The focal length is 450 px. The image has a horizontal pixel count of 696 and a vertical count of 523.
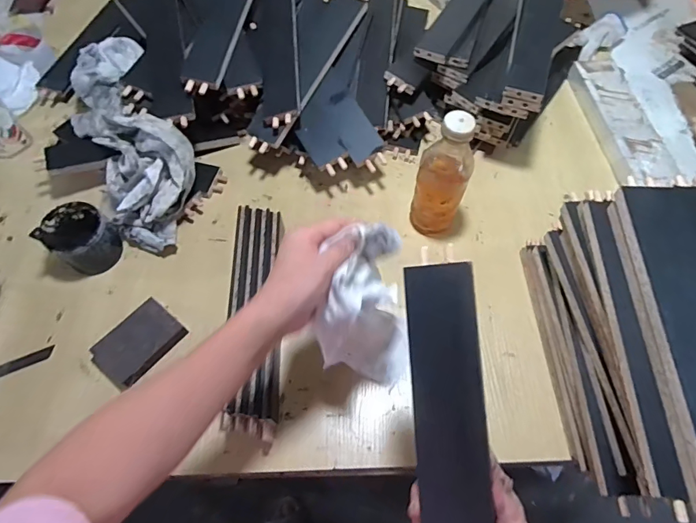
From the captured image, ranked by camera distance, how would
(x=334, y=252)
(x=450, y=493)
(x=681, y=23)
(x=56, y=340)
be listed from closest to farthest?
(x=450, y=493) → (x=334, y=252) → (x=56, y=340) → (x=681, y=23)

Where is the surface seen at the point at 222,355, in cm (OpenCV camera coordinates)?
(-10.5, 7.9, 38.7)

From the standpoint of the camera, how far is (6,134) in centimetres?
73.8

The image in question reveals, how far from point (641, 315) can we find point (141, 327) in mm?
581

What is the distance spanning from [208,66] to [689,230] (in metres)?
0.660

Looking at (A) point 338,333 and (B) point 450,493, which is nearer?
(B) point 450,493

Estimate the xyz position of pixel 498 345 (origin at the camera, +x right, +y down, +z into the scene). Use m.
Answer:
(0.210, 0.116, 0.621)

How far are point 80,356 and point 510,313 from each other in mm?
585

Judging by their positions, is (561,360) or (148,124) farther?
(148,124)

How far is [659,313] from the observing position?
390mm

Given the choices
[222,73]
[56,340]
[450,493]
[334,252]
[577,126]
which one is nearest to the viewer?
[450,493]

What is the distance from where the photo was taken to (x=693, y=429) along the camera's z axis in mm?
345

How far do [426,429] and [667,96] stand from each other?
0.870 m

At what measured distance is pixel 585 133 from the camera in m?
0.783

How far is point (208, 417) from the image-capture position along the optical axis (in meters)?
0.398

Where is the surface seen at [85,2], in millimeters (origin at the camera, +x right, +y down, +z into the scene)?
(-543, -540, 951)

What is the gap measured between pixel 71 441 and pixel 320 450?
0.288 m

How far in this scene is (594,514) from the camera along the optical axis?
4.132ft

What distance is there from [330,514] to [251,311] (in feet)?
3.577

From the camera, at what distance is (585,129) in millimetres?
787

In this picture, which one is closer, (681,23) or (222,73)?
(222,73)

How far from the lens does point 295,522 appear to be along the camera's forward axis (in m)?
1.279

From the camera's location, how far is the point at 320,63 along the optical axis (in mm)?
725
